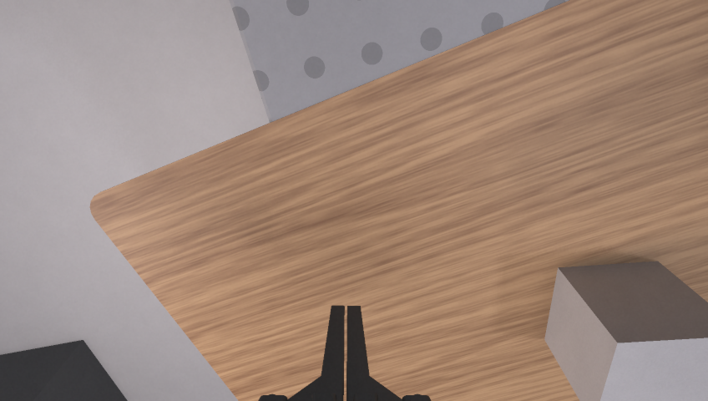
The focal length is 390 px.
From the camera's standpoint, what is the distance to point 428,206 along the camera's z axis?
19.5 centimetres

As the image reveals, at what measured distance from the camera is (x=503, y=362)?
9.60 inches

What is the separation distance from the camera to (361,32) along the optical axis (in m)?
0.160

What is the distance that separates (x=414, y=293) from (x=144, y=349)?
1155mm

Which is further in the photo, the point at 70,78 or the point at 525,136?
the point at 70,78

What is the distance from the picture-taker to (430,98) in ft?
0.562

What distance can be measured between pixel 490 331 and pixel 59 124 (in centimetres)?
94.7

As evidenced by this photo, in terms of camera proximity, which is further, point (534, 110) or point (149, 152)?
point (149, 152)

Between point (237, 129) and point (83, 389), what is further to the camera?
point (83, 389)

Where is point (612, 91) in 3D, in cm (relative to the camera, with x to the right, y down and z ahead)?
(11.3, -4.8, 17.0)

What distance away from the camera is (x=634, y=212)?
19.7 centimetres

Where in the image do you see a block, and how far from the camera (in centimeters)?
(629, 333), 16.8 centimeters

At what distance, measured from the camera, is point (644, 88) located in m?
0.170

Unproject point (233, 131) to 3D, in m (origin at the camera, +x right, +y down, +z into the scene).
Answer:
(-0.257, -0.147, 0.827)

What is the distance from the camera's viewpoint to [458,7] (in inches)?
6.14

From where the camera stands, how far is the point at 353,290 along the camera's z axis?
219mm

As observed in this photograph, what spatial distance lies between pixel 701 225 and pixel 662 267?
0.094 ft

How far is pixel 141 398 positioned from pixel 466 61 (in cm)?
142.4
